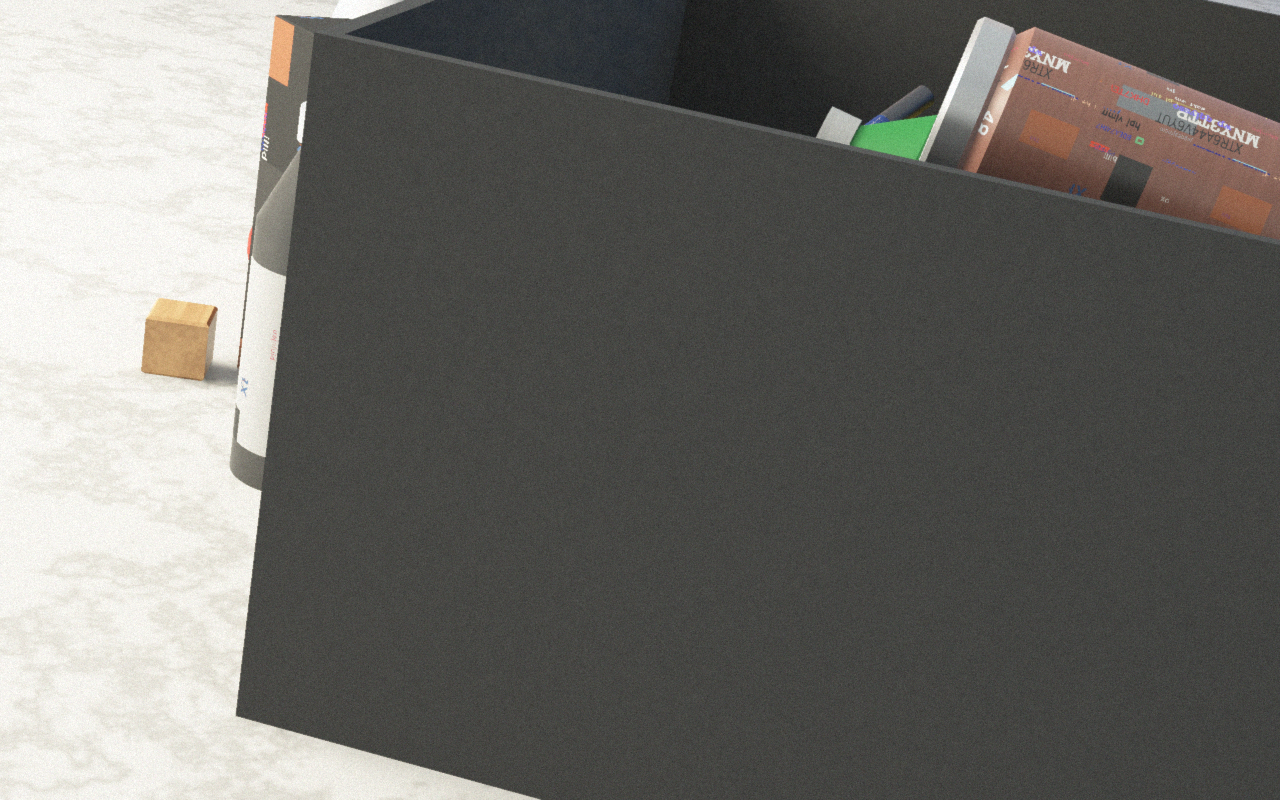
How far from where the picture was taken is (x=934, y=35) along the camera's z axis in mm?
1070

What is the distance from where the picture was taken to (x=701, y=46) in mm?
1099

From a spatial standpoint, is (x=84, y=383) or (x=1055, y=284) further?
(x=84, y=383)

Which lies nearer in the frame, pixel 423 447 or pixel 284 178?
pixel 423 447

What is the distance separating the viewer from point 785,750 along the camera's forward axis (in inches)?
22.13

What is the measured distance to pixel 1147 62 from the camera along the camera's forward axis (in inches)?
41.36

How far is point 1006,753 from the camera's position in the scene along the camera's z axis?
0.548m

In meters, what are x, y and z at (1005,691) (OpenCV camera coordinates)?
(0.105, 0.084, 0.542)

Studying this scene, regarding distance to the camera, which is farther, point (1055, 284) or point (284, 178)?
point (284, 178)

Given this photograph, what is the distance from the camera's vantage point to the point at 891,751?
55.5 cm

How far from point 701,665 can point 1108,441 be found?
13.7cm

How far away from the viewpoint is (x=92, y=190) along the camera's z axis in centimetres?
109.2

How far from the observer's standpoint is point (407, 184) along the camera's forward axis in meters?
0.531

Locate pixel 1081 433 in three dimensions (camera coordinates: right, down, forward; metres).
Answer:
(0.120, 0.009, 0.513)

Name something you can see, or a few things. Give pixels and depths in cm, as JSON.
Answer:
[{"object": "cube", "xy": [179, 339], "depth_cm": 84.3}]

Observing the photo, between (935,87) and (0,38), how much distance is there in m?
0.730

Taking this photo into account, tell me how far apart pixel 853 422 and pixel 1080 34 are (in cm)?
59.8

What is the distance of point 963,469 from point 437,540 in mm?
158
